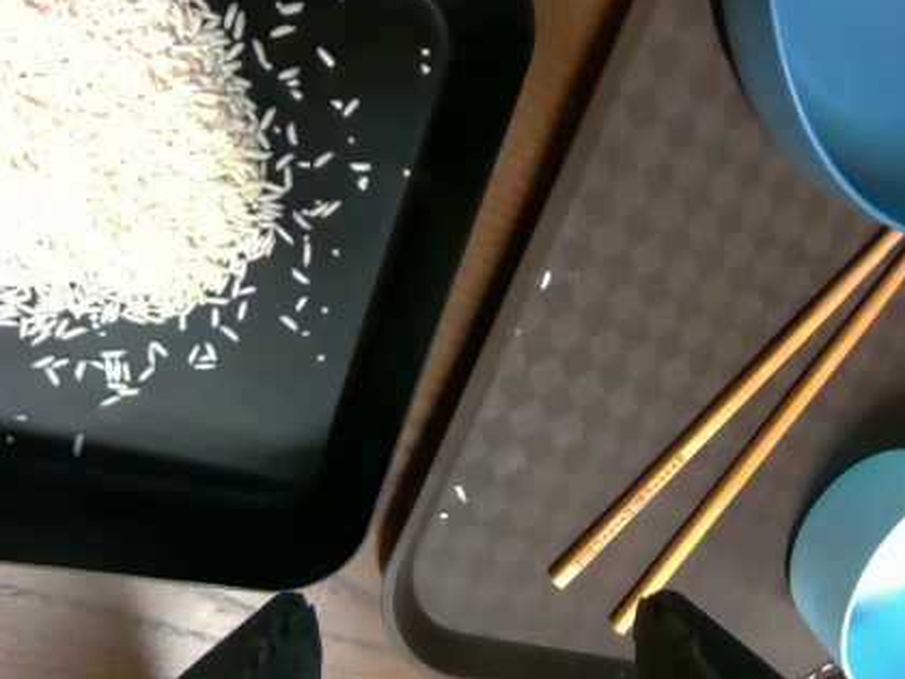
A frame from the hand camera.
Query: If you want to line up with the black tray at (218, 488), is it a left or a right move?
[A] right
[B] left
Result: B
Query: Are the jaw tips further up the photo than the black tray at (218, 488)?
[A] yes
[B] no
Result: B
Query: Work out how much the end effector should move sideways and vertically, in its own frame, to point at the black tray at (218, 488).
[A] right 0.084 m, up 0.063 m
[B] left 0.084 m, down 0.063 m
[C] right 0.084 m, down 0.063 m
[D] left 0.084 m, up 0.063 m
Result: B
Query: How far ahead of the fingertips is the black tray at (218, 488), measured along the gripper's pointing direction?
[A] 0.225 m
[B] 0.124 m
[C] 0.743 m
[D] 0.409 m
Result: B
